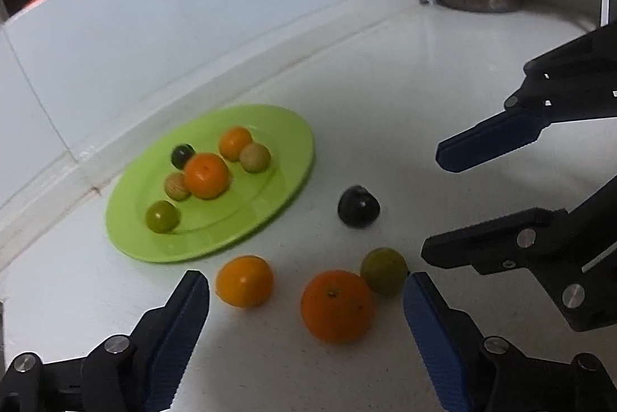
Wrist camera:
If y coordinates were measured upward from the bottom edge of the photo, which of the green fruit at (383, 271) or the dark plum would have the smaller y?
the green fruit
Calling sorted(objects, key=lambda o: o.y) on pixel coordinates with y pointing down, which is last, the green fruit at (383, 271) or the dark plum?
the green fruit
